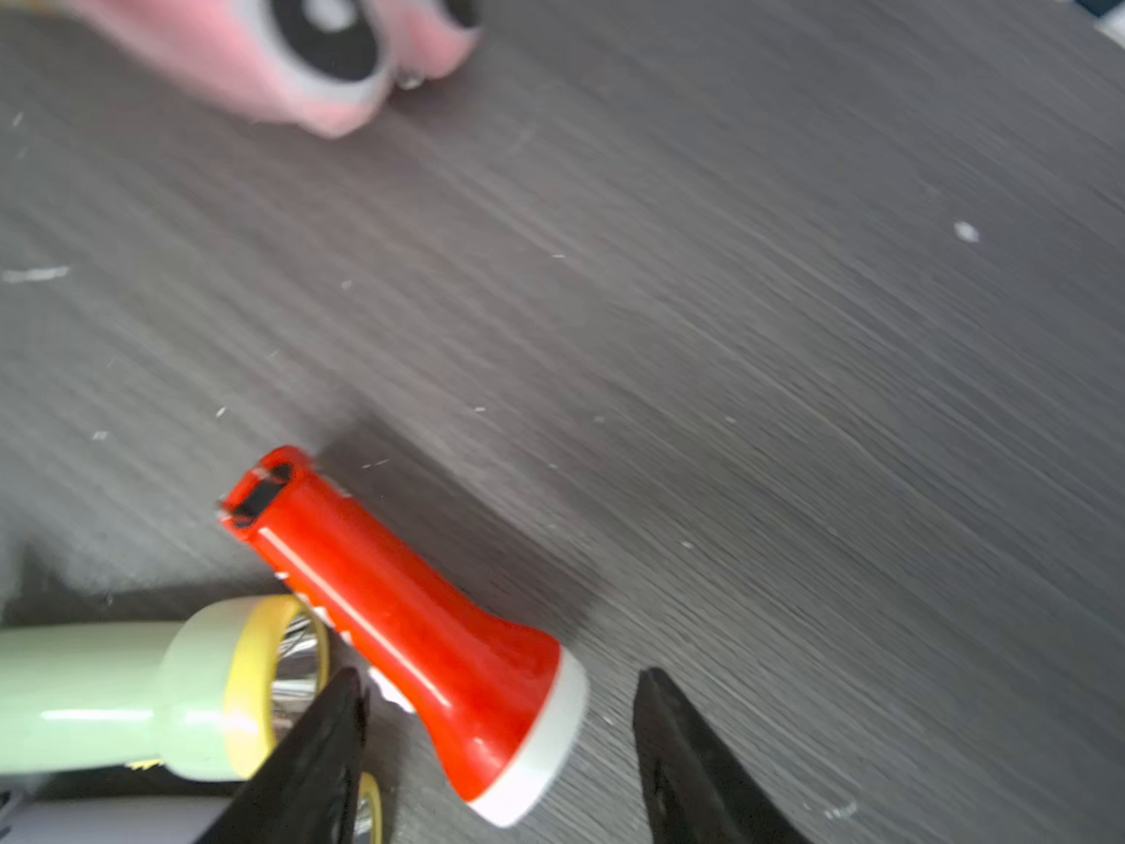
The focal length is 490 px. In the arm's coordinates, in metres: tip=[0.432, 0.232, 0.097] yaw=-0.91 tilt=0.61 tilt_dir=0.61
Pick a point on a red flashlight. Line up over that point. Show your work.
Red flashlight: pixel (396, 599)
Going straight down, the gripper lands at: (507, 633)
Offset right in the image ≈ -0.030 m
Offset up in the image ≈ 0.008 m
Image right, in the arm's axes = (cos(yaw), sin(yaw)) = (cos(-0.91), sin(-0.91)) = (0.614, -0.790)
Image up, in the arm's axes = (-sin(yaw), cos(yaw)) = (0.790, 0.614)
Move = offset right × image right + offset up × image up = -0.030 × (0.614, -0.790) + 0.008 × (0.790, 0.614) = (-0.012, 0.029) m
Target = tip + move = (0.432, 0.232) + (-0.012, 0.029) = (0.420, 0.261) m
Length of the move = √((-0.012)² + 0.029²) = 0.031 m
Already lined up (within 0.02 m)? 0.031 ≥ 0.02, so no
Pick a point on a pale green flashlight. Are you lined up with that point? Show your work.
Pale green flashlight: pixel (49, 697)
Going straight down, the gripper lands at: (507, 633)
Offset right in the image ≈ -0.129 m
Offset up in the image ≈ -0.019 m
Image right, in the arm's axes = (cos(yaw), sin(yaw)) = (cos(-0.91), sin(-0.91)) = (0.614, -0.790)
Image up, in the arm's axes = (-sin(yaw), cos(yaw)) = (0.790, 0.614)
Move = offset right × image right + offset up × image up = -0.129 × (0.614, -0.790) + (-0.019) × (0.790, 0.614) = (-0.094, 0.090) m
Target = tip + move = (0.432, 0.232) + (-0.094, 0.090) = (0.338, 0.322) m
Length of the move = √((-0.094)² + 0.090²) = 0.130 m
Lined up (within 0.02 m)? 0.130 ≥ 0.02, so no
